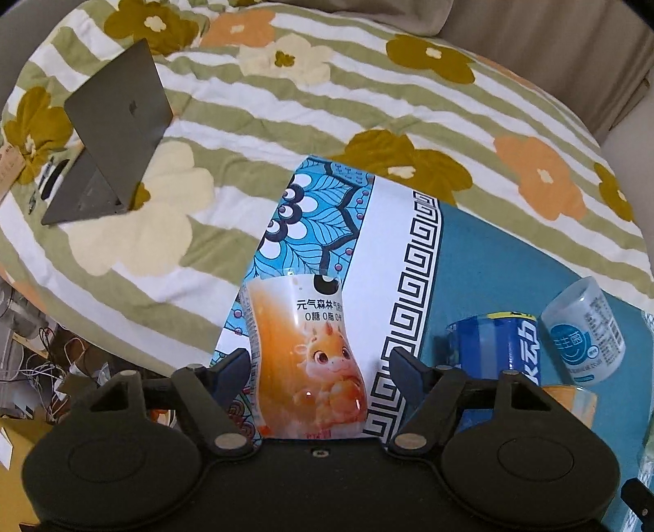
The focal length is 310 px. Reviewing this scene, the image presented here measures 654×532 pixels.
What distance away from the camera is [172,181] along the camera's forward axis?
43.8 centimetres

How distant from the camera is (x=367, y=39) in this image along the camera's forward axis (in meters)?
0.64

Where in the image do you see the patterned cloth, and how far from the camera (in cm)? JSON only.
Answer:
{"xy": [319, 216], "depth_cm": 22.4}

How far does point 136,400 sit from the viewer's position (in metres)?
0.07

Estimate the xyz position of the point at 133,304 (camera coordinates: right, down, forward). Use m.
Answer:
(-0.286, 0.031, 0.403)

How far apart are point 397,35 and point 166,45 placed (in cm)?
67.0

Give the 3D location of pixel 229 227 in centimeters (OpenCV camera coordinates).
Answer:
(-13.1, -8.0, 41.6)

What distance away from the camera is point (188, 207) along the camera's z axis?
1.401 feet

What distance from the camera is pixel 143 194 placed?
0.42m

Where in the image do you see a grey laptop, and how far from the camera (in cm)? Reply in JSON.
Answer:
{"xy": [110, 127], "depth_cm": 31.9}

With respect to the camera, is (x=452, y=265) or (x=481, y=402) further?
(x=452, y=265)

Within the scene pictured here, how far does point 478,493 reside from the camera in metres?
0.04

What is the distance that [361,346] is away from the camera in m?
0.19

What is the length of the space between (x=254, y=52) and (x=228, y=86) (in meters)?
0.18

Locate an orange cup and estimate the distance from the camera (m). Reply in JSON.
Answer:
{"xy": [304, 351], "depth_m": 0.134}

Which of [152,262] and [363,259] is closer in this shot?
[363,259]

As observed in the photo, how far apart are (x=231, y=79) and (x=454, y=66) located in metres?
0.59

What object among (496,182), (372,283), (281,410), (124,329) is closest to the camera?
(281,410)

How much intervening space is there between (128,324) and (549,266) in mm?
578

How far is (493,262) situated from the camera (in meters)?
0.23
